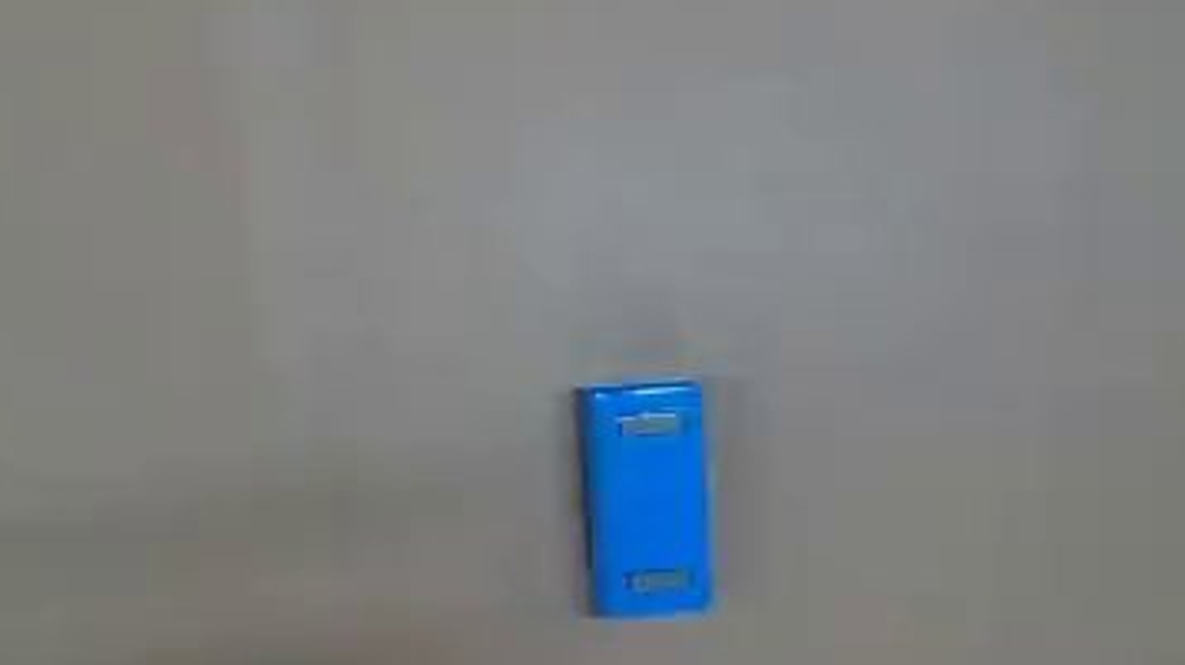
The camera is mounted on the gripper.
Query: More than 8 cm wide: is that true of the blue eraser at pixel column 643, row 435? Return a boolean.
Result: false
